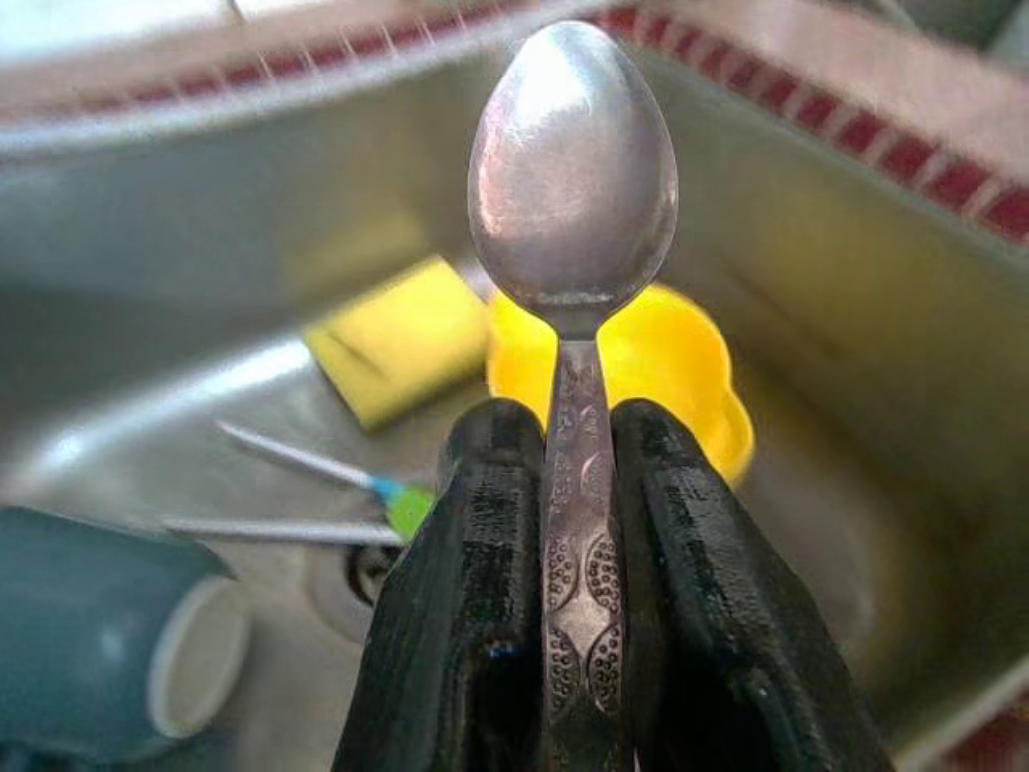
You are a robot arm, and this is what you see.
width (the sponge): 0.09 metres
measured depth of the teal mug: 0.21 metres
direct distance the yellow bowl near [685, 362]–the spoon bowl near [569, 163]: 0.19 metres
measured depth of the yellow bowl near [685, 362]: 0.29 metres
more distant: the drain or the sponge: The sponge
